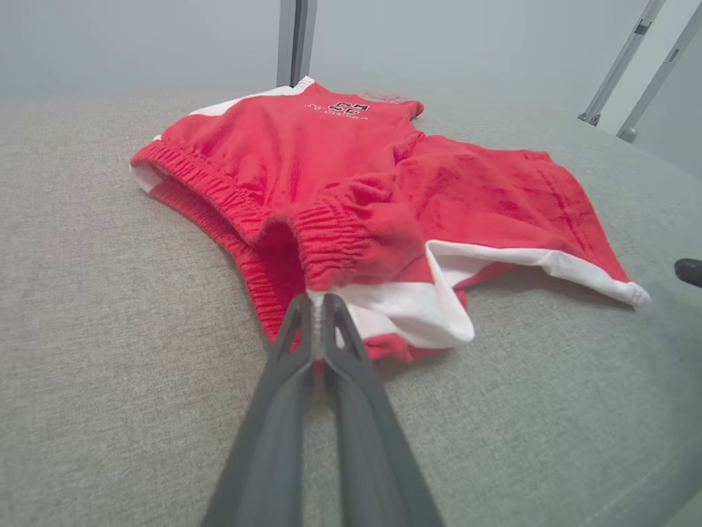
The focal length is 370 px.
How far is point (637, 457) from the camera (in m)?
0.15
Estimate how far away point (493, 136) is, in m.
0.39
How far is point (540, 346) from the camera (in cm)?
18.6
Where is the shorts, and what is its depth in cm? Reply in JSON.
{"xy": [360, 191], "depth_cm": 13.3}
